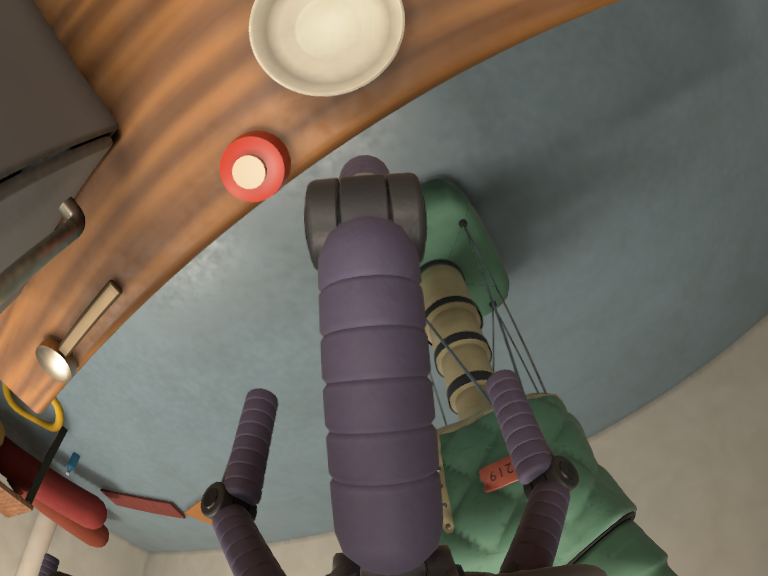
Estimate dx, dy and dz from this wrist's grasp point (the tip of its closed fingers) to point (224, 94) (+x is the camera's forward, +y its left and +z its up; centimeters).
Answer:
(12.8, 12.9, 17.8)

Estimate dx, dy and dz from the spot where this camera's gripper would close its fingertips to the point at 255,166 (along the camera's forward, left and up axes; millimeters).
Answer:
(137, 98, 113)

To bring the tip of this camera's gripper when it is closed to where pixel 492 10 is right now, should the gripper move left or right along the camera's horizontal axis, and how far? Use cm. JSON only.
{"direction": "right", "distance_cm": 9.0}

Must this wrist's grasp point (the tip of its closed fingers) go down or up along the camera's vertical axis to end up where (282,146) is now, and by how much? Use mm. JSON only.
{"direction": "up", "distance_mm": 133}

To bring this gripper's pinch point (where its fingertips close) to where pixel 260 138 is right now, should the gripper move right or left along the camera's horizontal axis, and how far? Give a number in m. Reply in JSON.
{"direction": "left", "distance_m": 0.094}

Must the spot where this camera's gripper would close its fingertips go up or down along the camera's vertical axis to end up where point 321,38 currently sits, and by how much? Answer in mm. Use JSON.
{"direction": "up", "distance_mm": 208}

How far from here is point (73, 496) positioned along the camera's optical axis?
2.036m

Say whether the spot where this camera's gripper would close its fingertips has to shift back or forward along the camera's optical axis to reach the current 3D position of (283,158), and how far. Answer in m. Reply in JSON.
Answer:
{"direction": "forward", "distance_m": 0.146}

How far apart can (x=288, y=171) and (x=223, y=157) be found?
0.056 m

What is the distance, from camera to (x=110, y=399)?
5.908 feet

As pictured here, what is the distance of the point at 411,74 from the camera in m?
0.263

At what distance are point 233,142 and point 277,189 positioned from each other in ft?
0.177

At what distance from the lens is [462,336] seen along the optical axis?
87.7cm

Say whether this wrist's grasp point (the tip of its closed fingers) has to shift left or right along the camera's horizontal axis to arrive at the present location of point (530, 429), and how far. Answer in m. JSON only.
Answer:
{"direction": "right", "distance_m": 0.054}

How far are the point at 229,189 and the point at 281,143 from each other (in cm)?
5.8

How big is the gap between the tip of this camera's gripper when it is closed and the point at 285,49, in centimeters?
23.6

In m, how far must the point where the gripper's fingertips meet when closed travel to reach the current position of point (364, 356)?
0.092

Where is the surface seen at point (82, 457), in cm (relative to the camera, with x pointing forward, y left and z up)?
(223.4, 261.6, -147.1)

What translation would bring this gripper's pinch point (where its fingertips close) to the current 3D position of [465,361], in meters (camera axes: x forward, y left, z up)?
(0.694, -0.189, -0.151)

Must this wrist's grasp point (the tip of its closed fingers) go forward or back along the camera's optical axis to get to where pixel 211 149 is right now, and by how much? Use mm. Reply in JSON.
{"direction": "forward", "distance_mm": 152}
